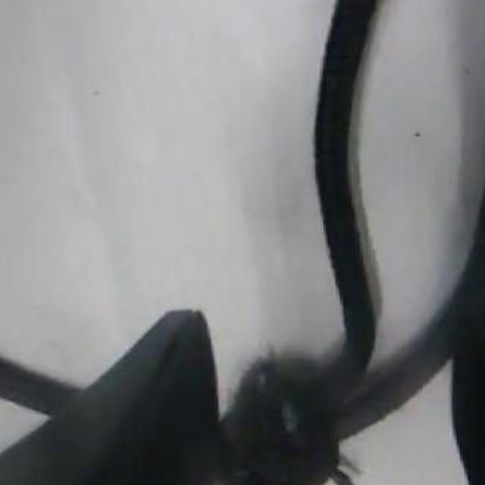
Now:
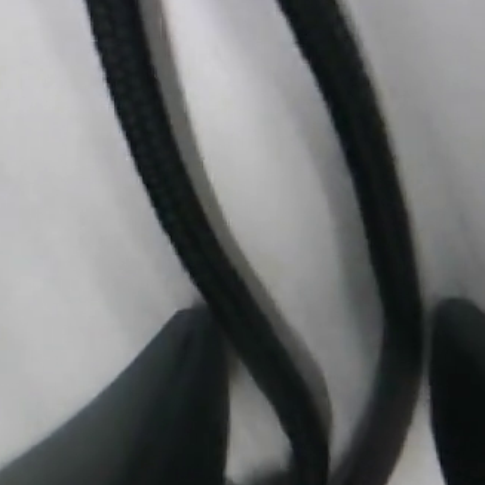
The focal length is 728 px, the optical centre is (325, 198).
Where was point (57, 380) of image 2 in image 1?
[142, 237]
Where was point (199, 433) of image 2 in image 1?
on the gripper
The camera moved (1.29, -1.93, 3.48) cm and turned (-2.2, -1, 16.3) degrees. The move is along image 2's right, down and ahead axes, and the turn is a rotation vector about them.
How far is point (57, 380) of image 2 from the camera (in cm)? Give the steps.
Match in image 1: (142, 237)
Lens distortion: small
Corrected for the turn = (142, 237) rotated by (2.2, 1, -16.3) degrees = (170, 257)
Shift in y = 257 - 380 = -123 px
Pixels from centre = 257 - 198 = 59 px
Depth = (focal length × move down - pixels from centre × move ahead) / shift = (728 × (-1.93) - 59 × 3.48) / (-123) = (-1405.04 - 205.32) / (-123) = -1610.36 / (-123) = 13.1 cm
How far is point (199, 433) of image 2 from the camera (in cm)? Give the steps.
Match in image 1: it moves with the camera, so can't triangulate
Depth by eye ≈ 9.6 cm
